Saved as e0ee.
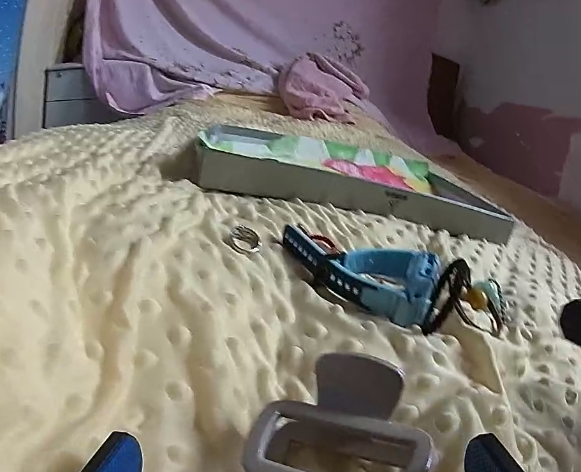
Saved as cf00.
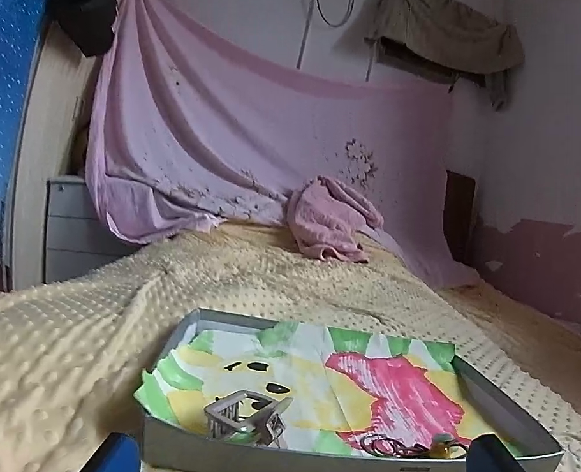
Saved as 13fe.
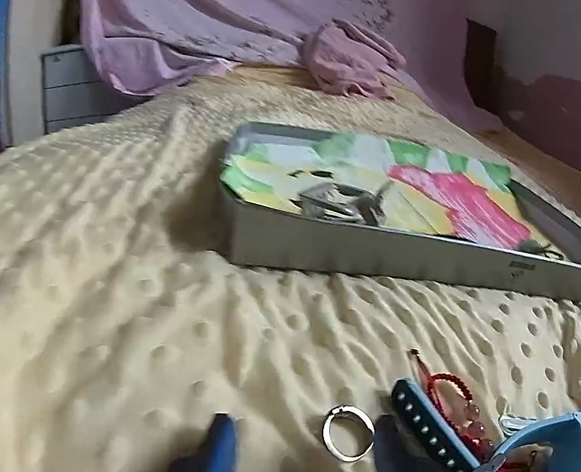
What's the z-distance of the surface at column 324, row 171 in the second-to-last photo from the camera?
Looks like 1.784m.
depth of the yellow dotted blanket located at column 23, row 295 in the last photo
The yellow dotted blanket located at column 23, row 295 in the last photo sits about 0.138m away.
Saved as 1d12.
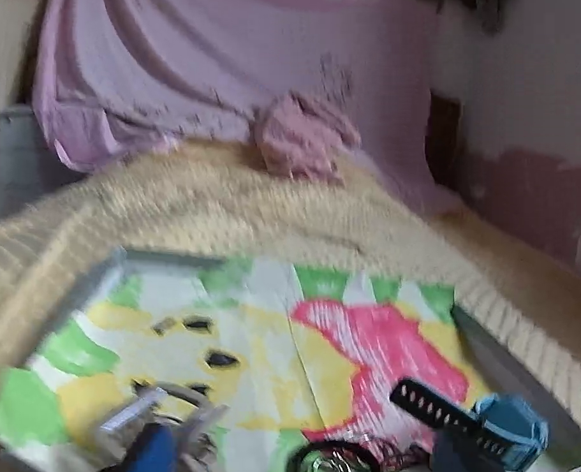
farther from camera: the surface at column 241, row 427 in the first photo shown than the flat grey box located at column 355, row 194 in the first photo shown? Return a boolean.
False
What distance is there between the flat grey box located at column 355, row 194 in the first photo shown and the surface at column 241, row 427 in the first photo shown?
They're about 0.261m apart.
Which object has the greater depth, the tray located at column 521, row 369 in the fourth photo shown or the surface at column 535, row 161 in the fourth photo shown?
The surface at column 535, row 161 in the fourth photo shown is deeper.
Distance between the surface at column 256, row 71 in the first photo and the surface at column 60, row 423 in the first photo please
Estimated: 1.580m.
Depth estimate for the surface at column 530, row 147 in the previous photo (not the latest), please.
I'd estimate 1.274m.
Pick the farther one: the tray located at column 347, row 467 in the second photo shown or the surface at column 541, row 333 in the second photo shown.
The surface at column 541, row 333 in the second photo shown is further away.
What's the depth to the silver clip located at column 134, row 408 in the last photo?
It's about 0.157m away.
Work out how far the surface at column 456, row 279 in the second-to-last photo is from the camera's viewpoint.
Looks like 0.224m.
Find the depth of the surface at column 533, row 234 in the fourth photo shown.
1.282m or so.
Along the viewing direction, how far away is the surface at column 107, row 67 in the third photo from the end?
Looks like 1.441m.
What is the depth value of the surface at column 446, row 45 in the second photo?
Looks like 1.739m.
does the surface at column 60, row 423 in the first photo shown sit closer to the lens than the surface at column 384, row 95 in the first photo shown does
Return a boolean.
True
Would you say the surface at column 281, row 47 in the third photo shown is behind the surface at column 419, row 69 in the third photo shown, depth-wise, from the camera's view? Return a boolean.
False
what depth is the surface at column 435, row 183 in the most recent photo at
I'd estimate 1.642m.
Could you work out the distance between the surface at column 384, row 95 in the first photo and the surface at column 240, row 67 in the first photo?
About 0.745m apart.
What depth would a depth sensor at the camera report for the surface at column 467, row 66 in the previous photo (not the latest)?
That's 1.653m.
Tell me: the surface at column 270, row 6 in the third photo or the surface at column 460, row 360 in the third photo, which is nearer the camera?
Should be the surface at column 460, row 360 in the third photo.
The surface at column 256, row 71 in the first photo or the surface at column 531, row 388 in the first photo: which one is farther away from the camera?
The surface at column 256, row 71 in the first photo lies farther out.
